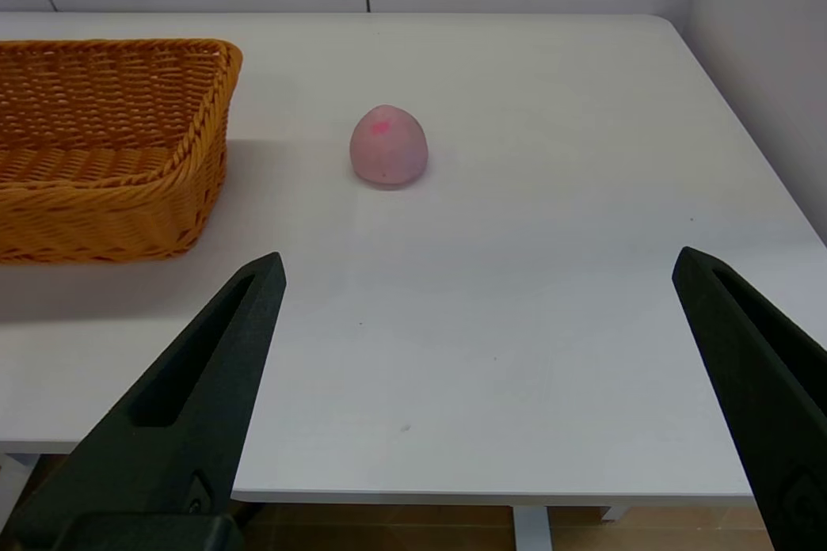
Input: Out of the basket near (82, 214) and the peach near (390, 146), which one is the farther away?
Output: The peach.
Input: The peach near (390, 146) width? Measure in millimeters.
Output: Around 60 mm.
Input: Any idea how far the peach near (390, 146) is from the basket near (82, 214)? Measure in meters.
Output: Around 0.204 m.
